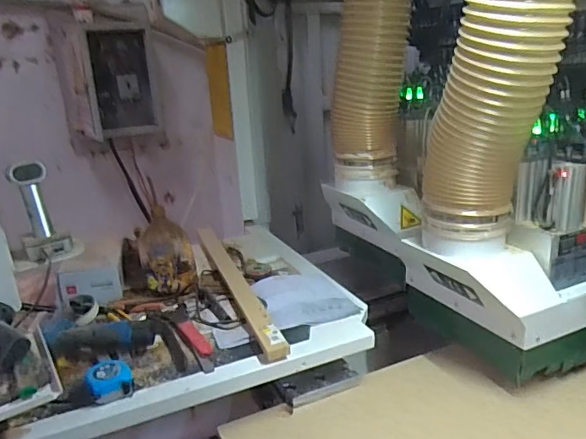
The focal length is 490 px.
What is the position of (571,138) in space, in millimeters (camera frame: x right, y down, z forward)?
(515, -151, 916)

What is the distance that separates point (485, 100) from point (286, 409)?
2.125 feet

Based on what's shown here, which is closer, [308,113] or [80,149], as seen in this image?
[308,113]

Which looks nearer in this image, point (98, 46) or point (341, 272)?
point (341, 272)

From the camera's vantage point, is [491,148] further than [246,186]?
No

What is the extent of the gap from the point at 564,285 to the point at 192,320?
712 mm

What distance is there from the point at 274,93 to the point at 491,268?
1.050 metres

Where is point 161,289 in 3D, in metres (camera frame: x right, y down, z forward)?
(-0.294, 0.155, 1.100)

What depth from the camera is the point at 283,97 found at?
5.669 ft

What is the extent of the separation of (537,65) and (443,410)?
0.606m

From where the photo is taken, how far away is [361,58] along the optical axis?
3.635ft

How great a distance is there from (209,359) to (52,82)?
1.976m

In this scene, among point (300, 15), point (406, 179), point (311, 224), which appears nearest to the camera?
point (406, 179)

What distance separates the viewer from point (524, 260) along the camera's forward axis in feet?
3.008

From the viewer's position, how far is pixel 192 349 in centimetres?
89.4

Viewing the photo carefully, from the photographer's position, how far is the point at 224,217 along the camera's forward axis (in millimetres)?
1696

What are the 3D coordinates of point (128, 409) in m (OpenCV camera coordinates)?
(-0.256, 0.295, 0.766)

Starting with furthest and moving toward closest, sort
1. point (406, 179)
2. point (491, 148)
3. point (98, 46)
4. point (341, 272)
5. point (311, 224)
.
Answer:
point (98, 46), point (311, 224), point (341, 272), point (406, 179), point (491, 148)

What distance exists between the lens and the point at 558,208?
885 millimetres

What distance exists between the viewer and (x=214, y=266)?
1252 mm

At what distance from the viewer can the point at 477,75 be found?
804 millimetres

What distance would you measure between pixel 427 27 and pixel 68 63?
1.653 meters

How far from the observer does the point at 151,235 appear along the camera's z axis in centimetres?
113.1
